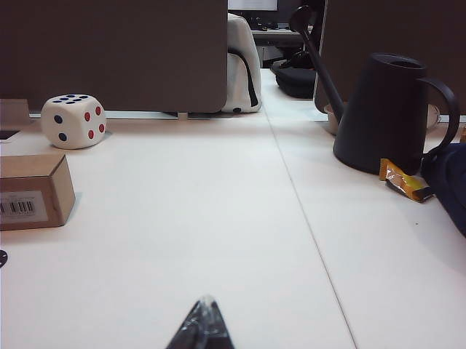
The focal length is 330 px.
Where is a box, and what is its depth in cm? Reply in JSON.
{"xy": [36, 185], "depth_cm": 36.6}
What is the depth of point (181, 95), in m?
0.742
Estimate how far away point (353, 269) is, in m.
0.343
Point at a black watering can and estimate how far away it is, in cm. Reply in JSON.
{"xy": [382, 121], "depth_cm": 51.6}
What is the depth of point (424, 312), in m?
0.297
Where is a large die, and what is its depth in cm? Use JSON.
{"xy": [73, 120], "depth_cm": 57.1}
